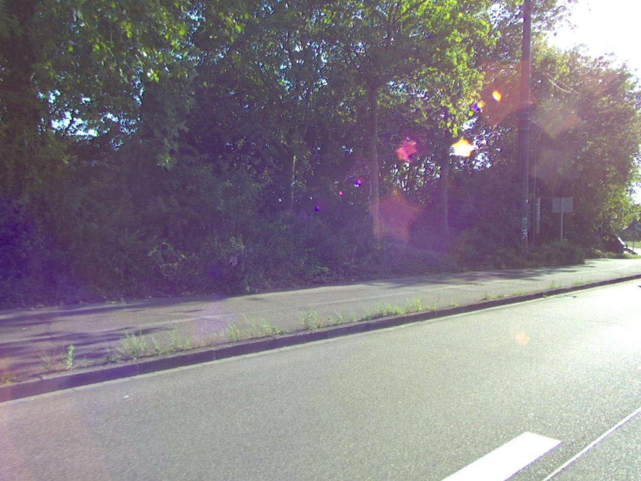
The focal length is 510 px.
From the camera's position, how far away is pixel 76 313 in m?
7.56

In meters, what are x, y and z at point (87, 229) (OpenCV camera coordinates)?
(-4.39, -0.19, 9.24)

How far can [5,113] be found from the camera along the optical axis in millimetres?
8352

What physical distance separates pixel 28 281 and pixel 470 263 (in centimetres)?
1474

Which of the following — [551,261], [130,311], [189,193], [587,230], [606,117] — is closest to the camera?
[130,311]

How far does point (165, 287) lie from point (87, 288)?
59.8 inches

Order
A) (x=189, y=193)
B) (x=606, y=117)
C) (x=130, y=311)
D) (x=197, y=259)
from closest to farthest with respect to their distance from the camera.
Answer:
(x=130, y=311) < (x=197, y=259) < (x=189, y=193) < (x=606, y=117)

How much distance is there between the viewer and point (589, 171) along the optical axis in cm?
4228

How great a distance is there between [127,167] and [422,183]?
3969 centimetres

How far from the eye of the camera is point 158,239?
9829mm

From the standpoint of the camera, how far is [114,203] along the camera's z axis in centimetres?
1071

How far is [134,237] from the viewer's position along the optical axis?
9945 millimetres

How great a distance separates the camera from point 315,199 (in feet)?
80.7

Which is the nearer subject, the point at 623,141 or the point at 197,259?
the point at 197,259

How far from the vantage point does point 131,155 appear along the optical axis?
446 inches

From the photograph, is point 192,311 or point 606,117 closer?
point 192,311

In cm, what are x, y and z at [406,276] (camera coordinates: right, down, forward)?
(241, 98, 1483)

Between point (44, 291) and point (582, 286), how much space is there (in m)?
13.8

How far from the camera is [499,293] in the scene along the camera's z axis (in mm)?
11880

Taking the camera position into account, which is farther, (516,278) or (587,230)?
(587,230)

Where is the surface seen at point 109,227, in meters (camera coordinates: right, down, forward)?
(-3.90, -0.22, 9.11)

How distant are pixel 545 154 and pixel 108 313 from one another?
39308mm

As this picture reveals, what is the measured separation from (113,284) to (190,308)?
5.77 ft
